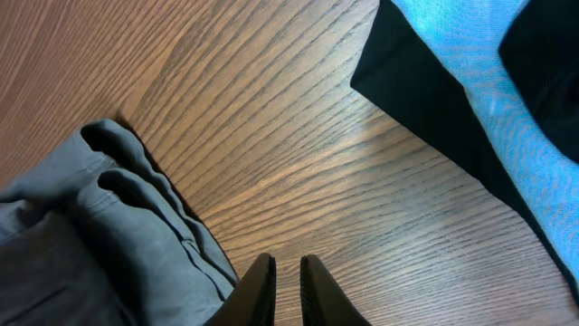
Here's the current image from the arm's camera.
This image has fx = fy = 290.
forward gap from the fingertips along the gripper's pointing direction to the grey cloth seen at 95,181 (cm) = 17.2
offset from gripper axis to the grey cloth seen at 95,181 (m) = left: 0.184, down: 0.061
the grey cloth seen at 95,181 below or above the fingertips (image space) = above
